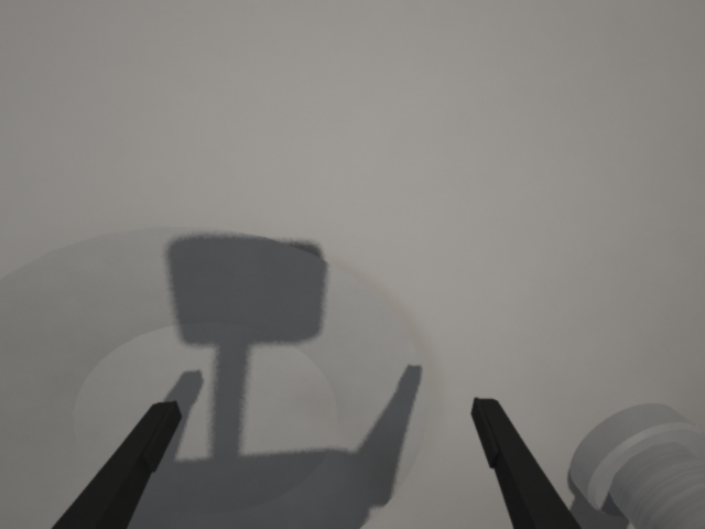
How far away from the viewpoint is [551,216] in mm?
177

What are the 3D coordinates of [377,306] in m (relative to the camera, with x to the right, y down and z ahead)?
(0.012, 0.020, 0.165)

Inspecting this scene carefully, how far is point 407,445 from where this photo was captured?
8.01 inches

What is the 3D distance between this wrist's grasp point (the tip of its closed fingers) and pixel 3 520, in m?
0.20

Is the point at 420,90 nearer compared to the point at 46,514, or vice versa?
the point at 420,90

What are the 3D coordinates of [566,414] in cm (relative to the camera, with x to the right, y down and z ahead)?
(14.4, 10.1, 23.5)

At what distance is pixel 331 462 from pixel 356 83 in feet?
0.67

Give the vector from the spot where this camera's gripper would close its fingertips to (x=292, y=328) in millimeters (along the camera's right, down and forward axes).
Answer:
(-20, -18, 48)

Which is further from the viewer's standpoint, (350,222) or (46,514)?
(46,514)

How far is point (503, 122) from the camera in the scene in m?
0.16

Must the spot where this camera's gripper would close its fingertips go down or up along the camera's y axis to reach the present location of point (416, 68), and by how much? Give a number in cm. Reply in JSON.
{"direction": "up", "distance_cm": 12.9}

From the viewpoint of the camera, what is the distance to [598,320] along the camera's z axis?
208mm

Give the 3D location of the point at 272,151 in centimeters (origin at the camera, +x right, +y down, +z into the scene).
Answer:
(-3.3, -4.7, 14.6)

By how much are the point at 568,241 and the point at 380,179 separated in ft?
0.35

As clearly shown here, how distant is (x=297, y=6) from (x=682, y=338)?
28.9 centimetres

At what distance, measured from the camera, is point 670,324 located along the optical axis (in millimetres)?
219

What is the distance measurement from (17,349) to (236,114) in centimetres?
13.6

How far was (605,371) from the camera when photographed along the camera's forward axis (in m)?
0.23

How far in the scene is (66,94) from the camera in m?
0.13

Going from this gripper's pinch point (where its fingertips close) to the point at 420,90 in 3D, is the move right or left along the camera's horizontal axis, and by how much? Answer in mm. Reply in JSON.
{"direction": "right", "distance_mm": 37}

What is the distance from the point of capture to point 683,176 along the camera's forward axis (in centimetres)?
18.1

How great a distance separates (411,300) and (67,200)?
0.16 metres

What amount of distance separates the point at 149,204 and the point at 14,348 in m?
0.08

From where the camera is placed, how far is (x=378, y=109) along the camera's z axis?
146 mm
